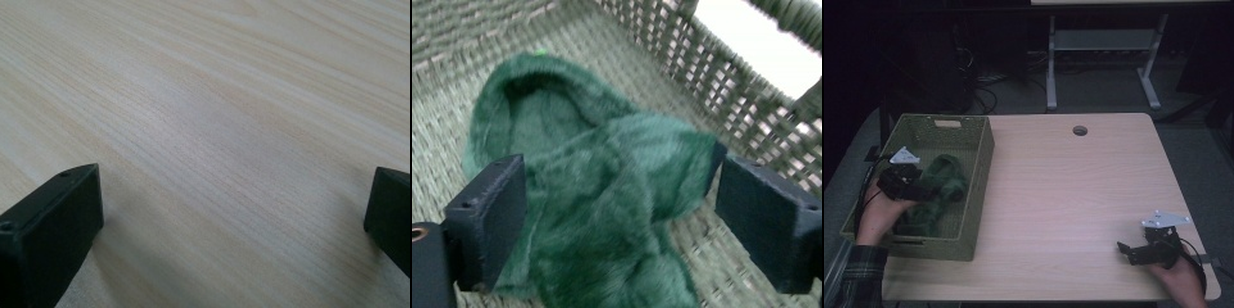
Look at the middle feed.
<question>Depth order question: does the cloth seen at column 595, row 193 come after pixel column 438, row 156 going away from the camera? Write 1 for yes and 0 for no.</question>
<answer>0</answer>
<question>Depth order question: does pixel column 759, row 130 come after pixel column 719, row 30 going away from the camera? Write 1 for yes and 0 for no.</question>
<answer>0</answer>
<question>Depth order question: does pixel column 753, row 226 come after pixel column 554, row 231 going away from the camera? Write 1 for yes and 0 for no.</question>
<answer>0</answer>
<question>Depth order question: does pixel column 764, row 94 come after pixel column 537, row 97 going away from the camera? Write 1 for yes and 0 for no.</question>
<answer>0</answer>
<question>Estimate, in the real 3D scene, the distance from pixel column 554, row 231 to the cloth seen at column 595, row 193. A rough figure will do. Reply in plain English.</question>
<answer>A string stretched from pixel column 554, row 231 to the cloth seen at column 595, row 193 would measure 0.03 meters.</answer>
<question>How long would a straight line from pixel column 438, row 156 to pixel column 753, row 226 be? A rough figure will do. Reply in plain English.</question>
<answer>The straight-line distance between pixel column 438, row 156 and pixel column 753, row 226 is 0.23 meters.</answer>
